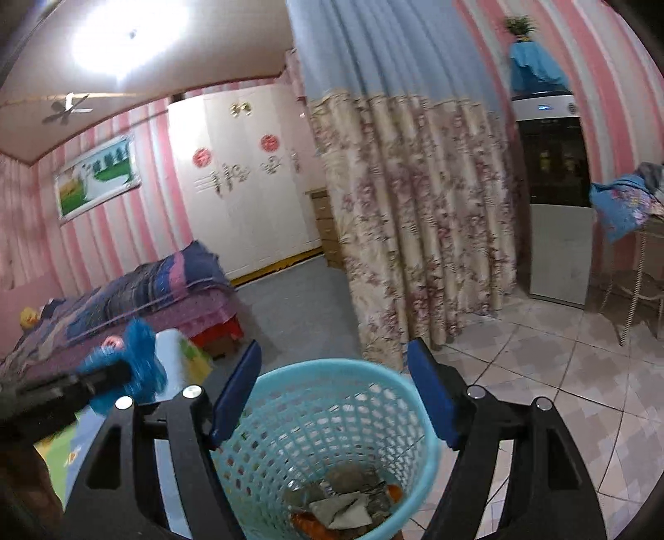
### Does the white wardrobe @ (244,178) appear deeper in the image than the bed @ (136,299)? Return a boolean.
True

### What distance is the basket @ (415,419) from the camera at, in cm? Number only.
21.5

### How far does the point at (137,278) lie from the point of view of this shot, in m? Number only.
1.360

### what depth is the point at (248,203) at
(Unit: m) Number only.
2.472

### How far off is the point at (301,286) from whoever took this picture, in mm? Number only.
2096

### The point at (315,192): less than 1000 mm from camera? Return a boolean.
False

